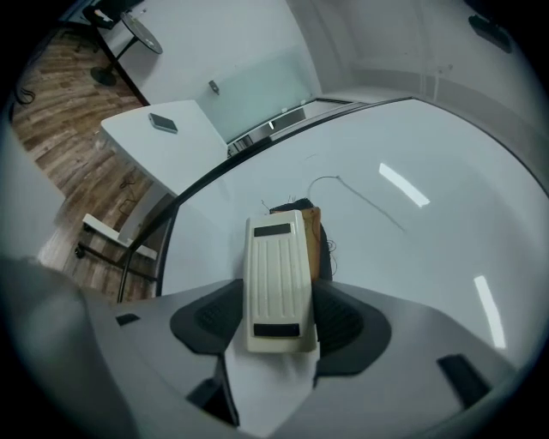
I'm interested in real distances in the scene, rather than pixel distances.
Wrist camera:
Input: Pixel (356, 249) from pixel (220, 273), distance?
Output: Approx. 155 mm
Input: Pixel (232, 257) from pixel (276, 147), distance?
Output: Approx. 251 mm
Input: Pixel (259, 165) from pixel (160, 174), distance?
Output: Approx. 331 mm
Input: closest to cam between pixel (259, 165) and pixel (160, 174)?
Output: Pixel (259, 165)
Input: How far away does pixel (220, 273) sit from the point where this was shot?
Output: Approx. 150 mm
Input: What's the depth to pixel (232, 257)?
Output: Approx. 156 mm
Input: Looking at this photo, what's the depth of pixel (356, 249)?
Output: Approx. 106 mm
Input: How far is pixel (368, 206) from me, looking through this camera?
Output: Approx. 122 mm
